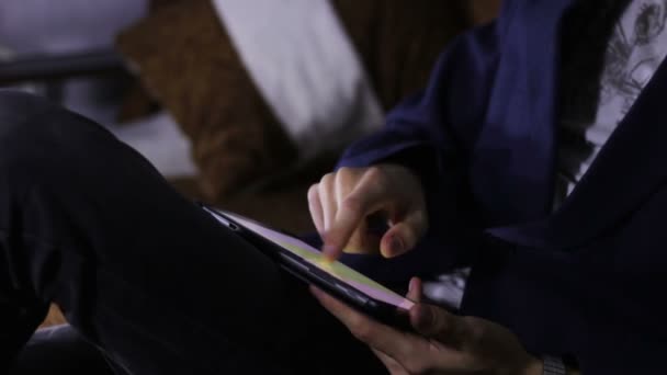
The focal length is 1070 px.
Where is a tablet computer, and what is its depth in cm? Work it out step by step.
Position in the image: (321, 270)
Edge pixels: (203, 206), (409, 325)
Size in the image = √((409 - 203)² + (325 - 206)²) = 238 px
Physical size ≈ 21.5 cm
Depth = focal length × physical size / size in the image = 1070 × 21.5 / 238 = 96.7 cm
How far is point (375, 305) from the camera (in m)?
0.92
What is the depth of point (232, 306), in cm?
94.3
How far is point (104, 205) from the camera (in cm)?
91.2
